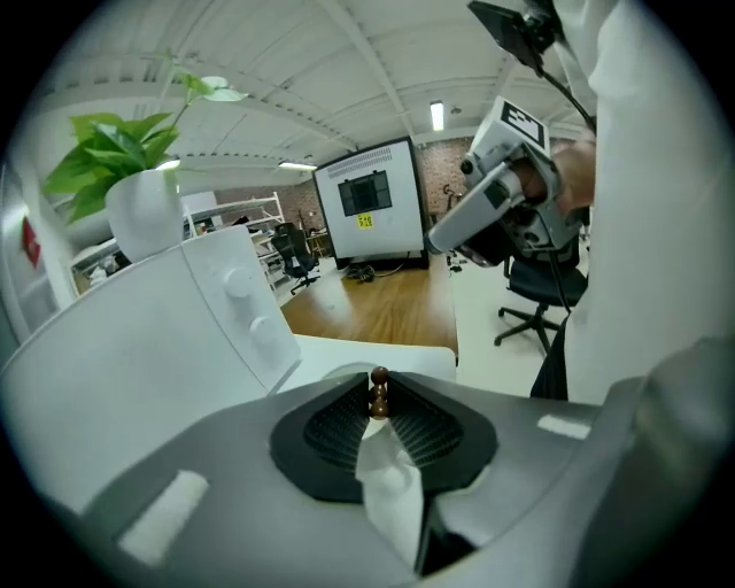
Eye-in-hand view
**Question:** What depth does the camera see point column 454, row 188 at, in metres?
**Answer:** ~3.519 m

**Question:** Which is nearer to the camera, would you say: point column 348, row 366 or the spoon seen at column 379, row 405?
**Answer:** The spoon seen at column 379, row 405

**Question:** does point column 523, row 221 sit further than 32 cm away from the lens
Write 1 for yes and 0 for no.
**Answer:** 0

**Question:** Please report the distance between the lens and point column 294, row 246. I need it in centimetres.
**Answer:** ~255.0 cm

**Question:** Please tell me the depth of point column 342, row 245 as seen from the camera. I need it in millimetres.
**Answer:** ~749 mm

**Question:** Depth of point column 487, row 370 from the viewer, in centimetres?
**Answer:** ~98.3 cm

